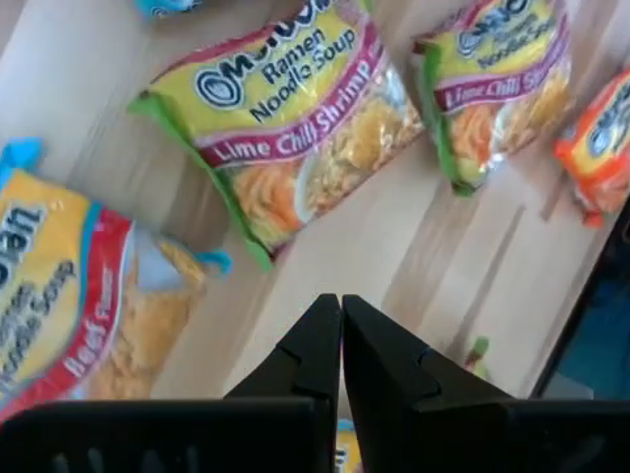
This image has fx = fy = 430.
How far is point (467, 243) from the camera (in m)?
0.340
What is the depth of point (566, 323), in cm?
41.7
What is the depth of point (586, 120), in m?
0.324
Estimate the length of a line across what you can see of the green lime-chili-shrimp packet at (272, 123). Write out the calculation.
Real size ≈ 11.3 cm
Edges: (208, 175), (380, 36)
Apparent size = sqrt((380 - 208)^2 + (175 - 36)^2) = 221 px
